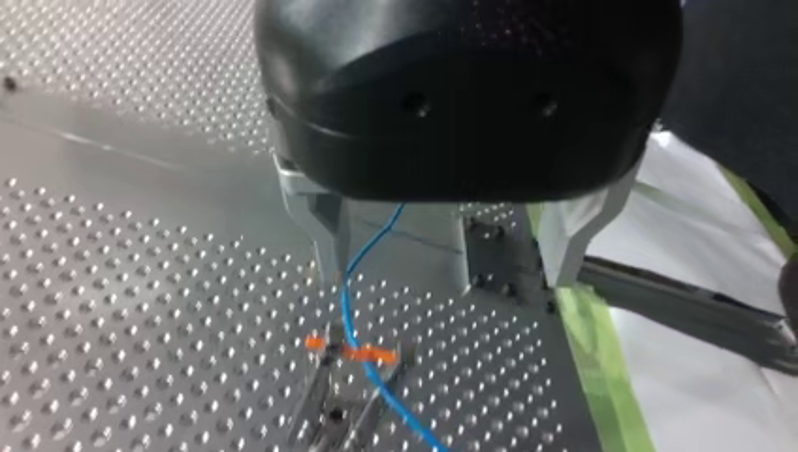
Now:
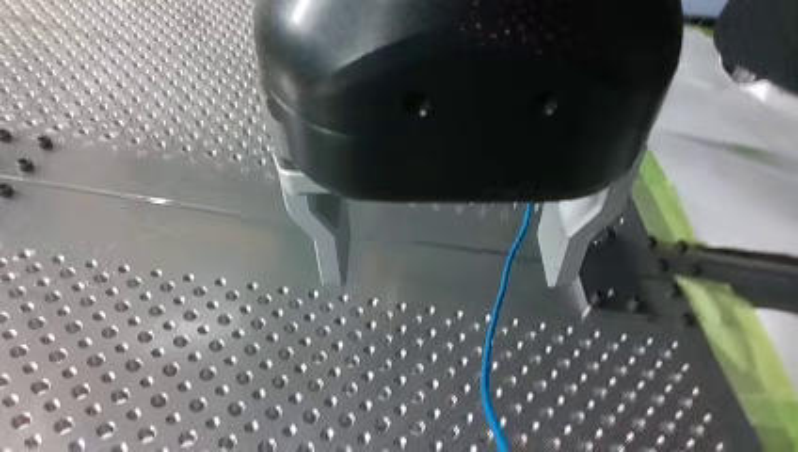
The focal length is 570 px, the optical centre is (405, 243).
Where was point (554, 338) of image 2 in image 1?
[436, 305]
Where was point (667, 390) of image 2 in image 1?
[519, 357]
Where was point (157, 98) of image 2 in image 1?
[117, 61]
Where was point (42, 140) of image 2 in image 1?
[6, 81]
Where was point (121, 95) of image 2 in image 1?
[85, 53]
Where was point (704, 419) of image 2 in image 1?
[546, 382]
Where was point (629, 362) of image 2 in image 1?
[494, 332]
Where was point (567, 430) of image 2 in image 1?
[430, 375]
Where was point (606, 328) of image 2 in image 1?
[481, 304]
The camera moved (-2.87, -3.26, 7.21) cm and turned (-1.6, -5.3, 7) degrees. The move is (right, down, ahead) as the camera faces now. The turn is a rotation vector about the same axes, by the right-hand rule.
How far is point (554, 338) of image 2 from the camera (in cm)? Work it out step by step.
Same point in image 1: (436, 305)
Lens distortion: small
Without the rotation = (436, 305) rotated by (1.6, 5.3, -7) degrees = (495, 282)
Shift in x = 495 − 554 = -59 px
Pixels from centre = 495 − 405 = 90 px
Depth = (focal length × move right − pixels from centre × move ahead) ÷ shift = (570 × (-2.87) − 90 × 7.21) ÷ (-59) = (-1635.9 − 648.9) ÷ (-59) = -2284.8 ÷ (-59) = 38.7 cm
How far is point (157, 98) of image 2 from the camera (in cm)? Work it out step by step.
Same point in image 1: (117, 61)
Lens distortion: small
Without the rotation = (117, 61) rotated by (1.6, 5.3, -7) degrees = (158, 84)
Shift in y = 84 − 98 = -14 px
Pixels from centre = 84 − 243 = -159 px
Depth = (focal length × move down − pixels from centre × move ahead) ÷ shift = (570 × (-3.26) − (-159) × 7.21) ÷ (-14) = (-1858.2 − (-1146.39)) ÷ (-14) = -711.81 ÷ (-14) = 50.8 cm
